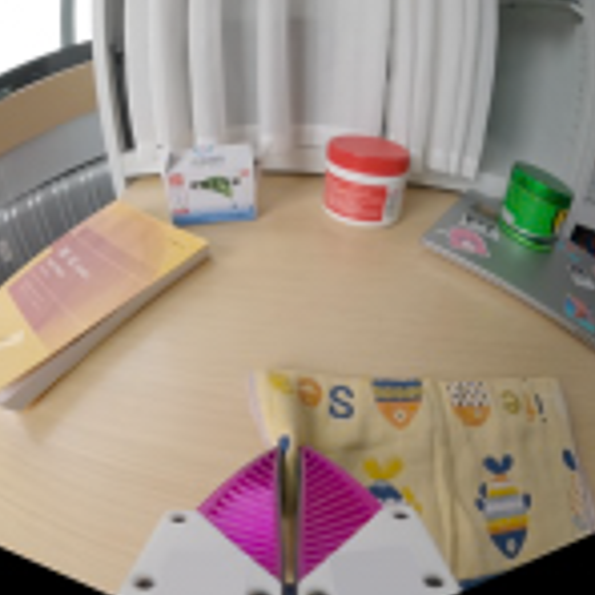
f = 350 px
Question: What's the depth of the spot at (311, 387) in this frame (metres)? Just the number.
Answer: 0.23

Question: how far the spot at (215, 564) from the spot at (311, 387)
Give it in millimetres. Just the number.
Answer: 166

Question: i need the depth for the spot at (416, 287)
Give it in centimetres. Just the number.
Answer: 32

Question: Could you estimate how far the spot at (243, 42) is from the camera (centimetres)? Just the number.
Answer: 35

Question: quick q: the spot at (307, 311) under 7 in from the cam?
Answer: Nope

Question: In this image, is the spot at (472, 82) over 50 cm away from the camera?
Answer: Nope

